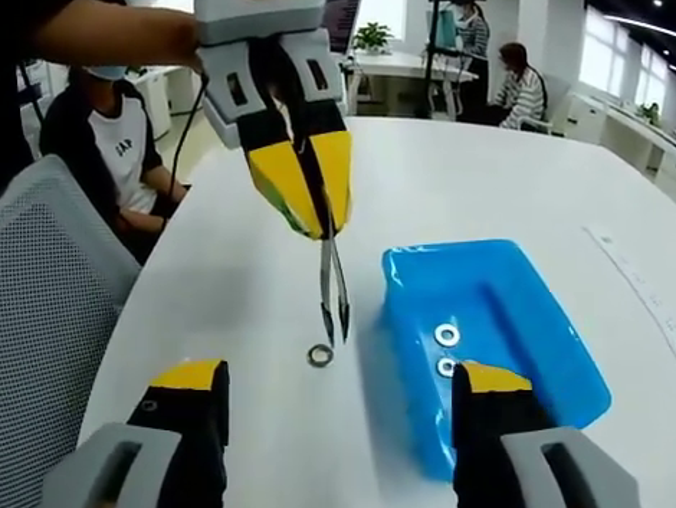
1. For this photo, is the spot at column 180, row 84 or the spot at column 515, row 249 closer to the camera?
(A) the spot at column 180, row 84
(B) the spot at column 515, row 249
B
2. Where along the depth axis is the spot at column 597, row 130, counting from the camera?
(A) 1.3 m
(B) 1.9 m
B
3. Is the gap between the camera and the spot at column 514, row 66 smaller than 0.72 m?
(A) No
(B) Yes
A
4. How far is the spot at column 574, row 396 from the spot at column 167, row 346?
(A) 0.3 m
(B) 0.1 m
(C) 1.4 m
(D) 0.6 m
A
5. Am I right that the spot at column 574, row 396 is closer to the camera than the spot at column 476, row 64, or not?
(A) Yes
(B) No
A
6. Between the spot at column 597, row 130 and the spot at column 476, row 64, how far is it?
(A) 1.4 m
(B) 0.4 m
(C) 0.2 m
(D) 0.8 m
A
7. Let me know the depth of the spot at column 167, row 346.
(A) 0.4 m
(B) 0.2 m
B
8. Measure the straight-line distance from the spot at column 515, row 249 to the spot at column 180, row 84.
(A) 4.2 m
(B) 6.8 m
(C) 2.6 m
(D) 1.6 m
A
